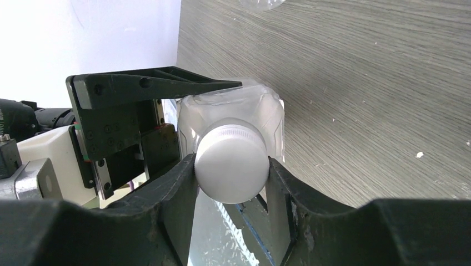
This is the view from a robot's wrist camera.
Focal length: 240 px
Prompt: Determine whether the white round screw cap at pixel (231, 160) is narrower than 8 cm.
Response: yes

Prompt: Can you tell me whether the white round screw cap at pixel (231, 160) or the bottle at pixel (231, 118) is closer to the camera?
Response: the white round screw cap

